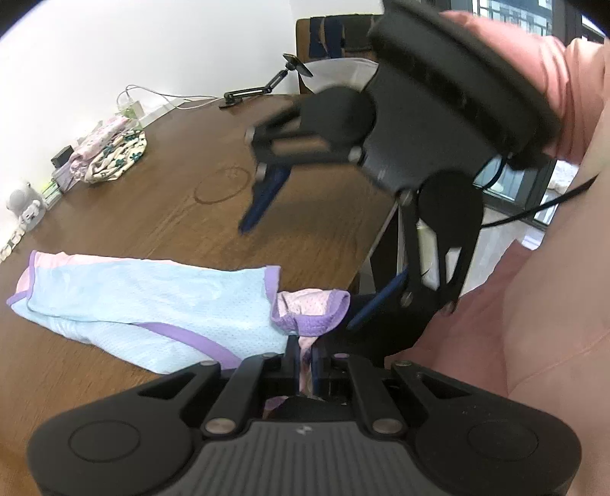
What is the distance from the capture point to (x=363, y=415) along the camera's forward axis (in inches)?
2.46

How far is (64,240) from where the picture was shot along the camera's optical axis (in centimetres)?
35.8

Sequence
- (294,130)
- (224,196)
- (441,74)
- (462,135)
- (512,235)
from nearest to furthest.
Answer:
(441,74) < (462,135) < (294,130) < (224,196) < (512,235)

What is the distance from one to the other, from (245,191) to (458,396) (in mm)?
307

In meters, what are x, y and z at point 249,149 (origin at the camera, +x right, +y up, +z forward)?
(-0.083, 0.185, 0.390)

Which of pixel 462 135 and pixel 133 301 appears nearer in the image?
pixel 462 135

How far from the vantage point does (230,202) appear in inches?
12.32

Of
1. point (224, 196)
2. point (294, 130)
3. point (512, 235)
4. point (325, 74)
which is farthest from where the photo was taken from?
point (512, 235)

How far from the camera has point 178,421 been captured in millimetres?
57

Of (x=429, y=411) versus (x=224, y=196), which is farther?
(x=224, y=196)

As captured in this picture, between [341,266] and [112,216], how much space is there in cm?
35.8

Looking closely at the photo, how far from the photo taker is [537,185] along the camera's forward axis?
100.9cm

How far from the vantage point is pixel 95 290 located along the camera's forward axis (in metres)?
0.239

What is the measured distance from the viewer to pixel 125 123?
43.7 centimetres

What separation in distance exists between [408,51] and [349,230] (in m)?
0.183

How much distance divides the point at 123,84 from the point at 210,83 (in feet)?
1.099

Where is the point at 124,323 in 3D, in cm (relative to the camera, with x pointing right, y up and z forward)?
(-15.9, -4.4, 21.1)

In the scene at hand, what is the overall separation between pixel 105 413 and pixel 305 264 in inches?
7.91

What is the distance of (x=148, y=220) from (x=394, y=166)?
31.0cm

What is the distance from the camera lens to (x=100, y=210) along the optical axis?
15.09 inches

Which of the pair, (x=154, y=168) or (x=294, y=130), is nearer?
(x=294, y=130)

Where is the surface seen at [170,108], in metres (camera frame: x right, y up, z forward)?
(-0.404, 0.494, 0.677)

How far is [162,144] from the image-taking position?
49.4cm
